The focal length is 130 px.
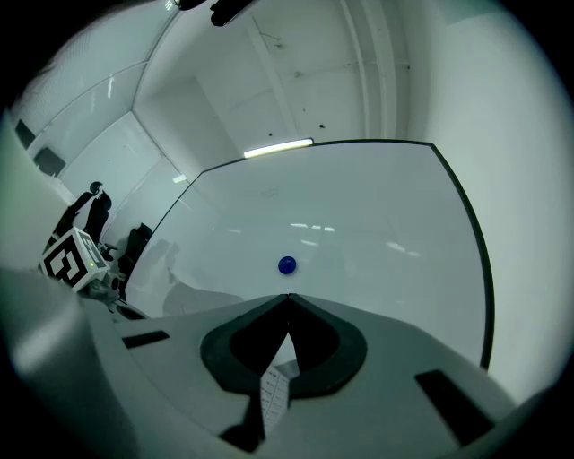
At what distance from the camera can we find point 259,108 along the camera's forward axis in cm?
193.8

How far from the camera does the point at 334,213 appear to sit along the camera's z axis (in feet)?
0.785

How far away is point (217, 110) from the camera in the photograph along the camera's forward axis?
214.0cm

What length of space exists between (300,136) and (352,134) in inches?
34.29

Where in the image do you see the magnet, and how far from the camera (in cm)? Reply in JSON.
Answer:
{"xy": [285, 264], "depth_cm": 20.4}

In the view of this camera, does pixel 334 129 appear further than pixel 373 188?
Yes

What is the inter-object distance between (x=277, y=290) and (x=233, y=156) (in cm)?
360.3

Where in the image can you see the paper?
[274, 387]

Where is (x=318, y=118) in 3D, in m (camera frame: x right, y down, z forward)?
(0.477, -1.732, 1.773)

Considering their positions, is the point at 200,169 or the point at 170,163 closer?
the point at 170,163

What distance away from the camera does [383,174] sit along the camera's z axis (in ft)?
0.832

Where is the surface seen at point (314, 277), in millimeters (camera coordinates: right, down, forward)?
(37, 71, 185)

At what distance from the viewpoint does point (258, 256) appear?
24.0cm

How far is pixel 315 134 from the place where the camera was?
6.624ft

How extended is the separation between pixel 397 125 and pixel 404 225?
2.143 metres

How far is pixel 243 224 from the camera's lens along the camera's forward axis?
1.018 feet

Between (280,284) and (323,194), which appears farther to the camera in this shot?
(323,194)

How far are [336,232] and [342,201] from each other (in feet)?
0.241

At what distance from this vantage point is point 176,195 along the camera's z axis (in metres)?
2.175
